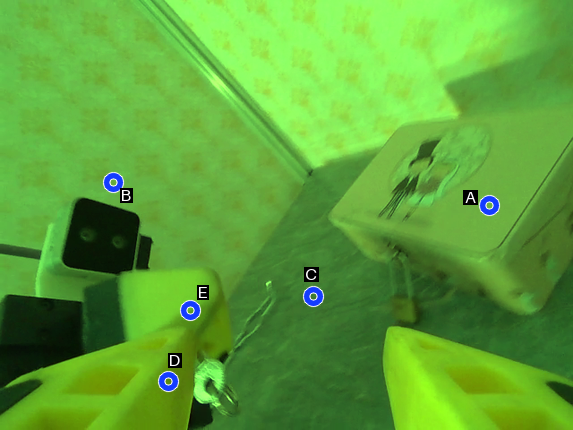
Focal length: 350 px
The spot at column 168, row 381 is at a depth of 0.074 m.
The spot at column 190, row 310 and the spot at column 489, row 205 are 0.269 m apart.
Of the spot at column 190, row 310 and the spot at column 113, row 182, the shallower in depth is the spot at column 190, row 310.
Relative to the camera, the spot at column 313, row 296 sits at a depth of 0.519 m.
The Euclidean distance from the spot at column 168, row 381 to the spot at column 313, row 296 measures 0.458 m.
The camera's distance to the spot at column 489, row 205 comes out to 0.298 m.
